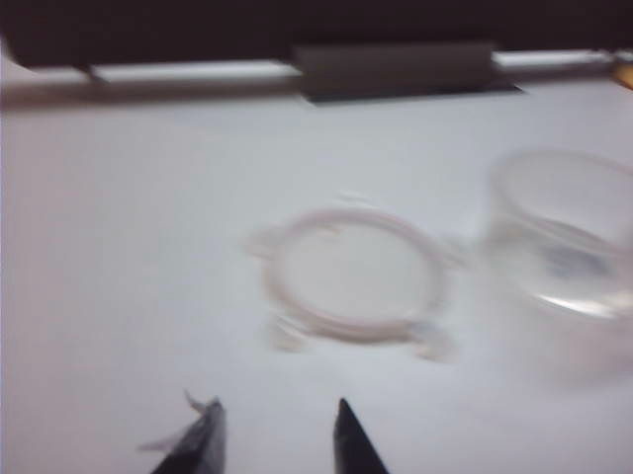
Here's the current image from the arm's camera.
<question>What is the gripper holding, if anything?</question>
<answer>Nothing, its tips look empty.</answer>
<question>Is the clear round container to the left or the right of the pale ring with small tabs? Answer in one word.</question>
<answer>Right</answer>
<question>the depth at the point seen at (351, 286)? Tell me briefly.</question>
<answer>0.372 m.</answer>
<question>The point seen at (559, 248) vs the surface at (391, 142): is the first one nearer the camera? True or false?</question>
<answer>True.</answer>
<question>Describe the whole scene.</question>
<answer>A blurry view shows a white surface with a pale, pinkish ring that has small clear tabs around its edge. A clear round container stands at the right, and a dark strip runs across the top. Two dark gripper tips poke in at the bottom.</answer>
